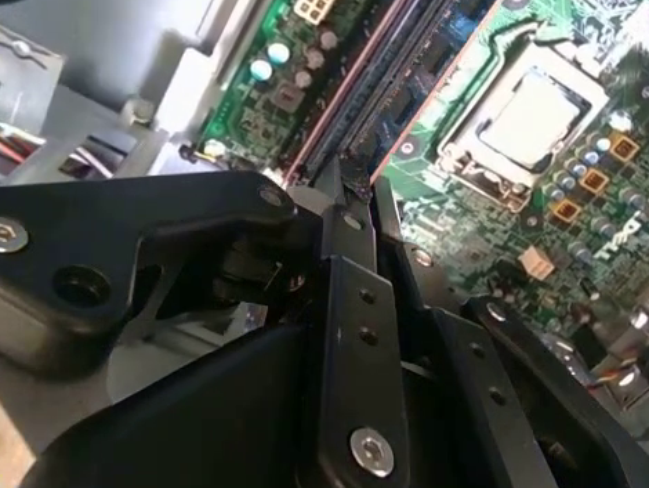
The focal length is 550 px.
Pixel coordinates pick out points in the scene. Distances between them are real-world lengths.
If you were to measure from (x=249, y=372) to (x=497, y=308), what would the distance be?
63 mm

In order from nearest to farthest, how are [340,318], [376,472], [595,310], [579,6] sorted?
[376,472] → [340,318] → [579,6] → [595,310]

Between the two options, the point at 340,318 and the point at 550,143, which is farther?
the point at 550,143

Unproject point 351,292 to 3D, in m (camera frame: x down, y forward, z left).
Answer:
(0.008, 0.093, -0.005)

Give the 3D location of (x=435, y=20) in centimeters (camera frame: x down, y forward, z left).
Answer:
(-8.2, 19.6, -4.1)

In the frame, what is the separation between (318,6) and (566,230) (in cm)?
16.2

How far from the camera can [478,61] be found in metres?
0.221

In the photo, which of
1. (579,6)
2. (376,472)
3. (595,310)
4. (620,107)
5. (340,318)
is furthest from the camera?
(595,310)

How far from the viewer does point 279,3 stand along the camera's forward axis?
20.8cm

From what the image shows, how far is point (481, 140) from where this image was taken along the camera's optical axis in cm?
23.5

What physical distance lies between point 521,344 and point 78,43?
21.6cm

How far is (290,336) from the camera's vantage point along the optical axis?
87 millimetres

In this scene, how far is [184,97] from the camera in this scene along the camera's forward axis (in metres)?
0.231

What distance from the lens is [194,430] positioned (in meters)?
0.064

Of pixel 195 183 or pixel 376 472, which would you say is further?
pixel 195 183

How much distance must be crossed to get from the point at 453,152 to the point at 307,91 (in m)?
0.070

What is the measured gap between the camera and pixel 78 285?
73mm

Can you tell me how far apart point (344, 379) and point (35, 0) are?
0.225 m

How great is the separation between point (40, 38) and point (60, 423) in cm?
21.6

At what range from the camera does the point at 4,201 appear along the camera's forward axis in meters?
0.076

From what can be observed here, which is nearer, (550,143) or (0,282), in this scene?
(0,282)

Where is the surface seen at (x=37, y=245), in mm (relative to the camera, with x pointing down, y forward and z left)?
(0, 72, 38)

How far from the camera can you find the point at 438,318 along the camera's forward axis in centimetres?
10.1
